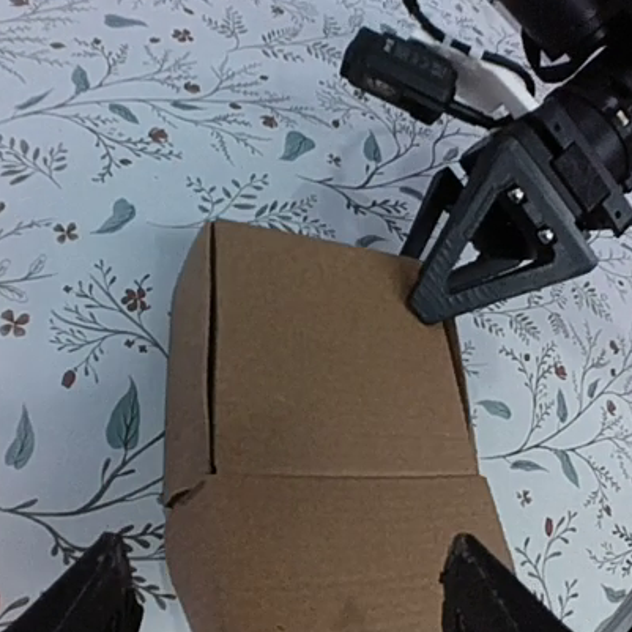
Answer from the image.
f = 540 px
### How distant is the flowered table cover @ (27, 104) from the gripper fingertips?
11.4 inches

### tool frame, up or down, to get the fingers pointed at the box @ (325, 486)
down

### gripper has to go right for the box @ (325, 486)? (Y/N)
Y

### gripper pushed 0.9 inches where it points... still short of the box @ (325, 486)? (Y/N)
Y

